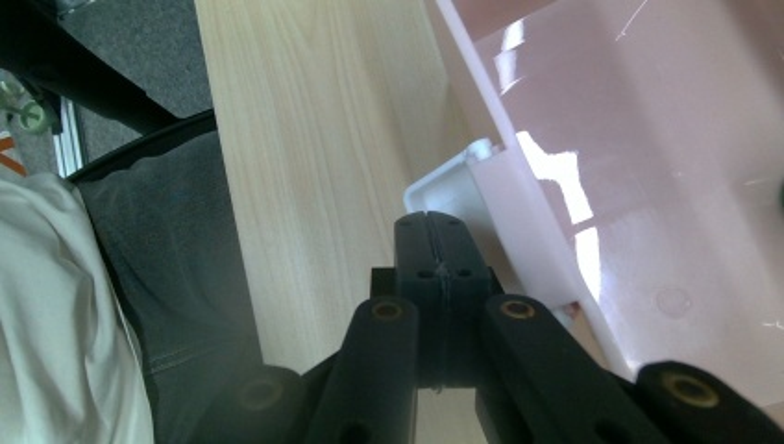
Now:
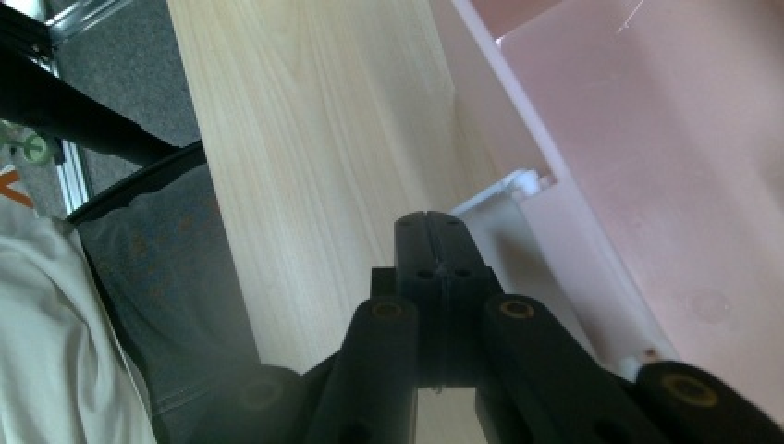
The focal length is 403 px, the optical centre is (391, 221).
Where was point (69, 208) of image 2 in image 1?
[63, 175]
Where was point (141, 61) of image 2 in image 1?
[147, 37]
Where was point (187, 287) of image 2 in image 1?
[185, 251]
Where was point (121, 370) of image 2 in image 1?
[119, 329]
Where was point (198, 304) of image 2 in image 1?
[195, 268]
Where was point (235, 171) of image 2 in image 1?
[244, 132]
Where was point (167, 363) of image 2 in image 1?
[160, 325]
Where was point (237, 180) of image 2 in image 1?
[246, 141]
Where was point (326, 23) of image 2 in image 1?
out of view
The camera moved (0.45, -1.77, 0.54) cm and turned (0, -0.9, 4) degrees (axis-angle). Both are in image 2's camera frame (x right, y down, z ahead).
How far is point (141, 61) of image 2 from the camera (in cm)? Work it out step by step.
Same point in image 1: (147, 37)
Lens distortion: small
With the camera's turn undone = (147, 37) rotated by (0, 0.9, -4) degrees = (143, 56)
Parallax in y = 56 - 61 = -5 px, too small to triangulate
Estimated depth: about 106.1 cm
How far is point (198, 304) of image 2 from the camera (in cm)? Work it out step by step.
Same point in image 1: (195, 268)
Lens distortion: small
With the camera's turn undone = (195, 268) rotated by (0, 0.9, -4) degrees = (206, 281)
Parallax in y = 281 - 304 = -23 px
Pixels from centre = 281 - 221 = 60 px
Depth = (focal length * move down - pixels from centre * move ahead) / parallax = (403 * (-1.77) - 60 * 0.54) / (-23) = (-713.31 - 32.4) / (-23) = -745.71 / (-23) = 32.4 cm
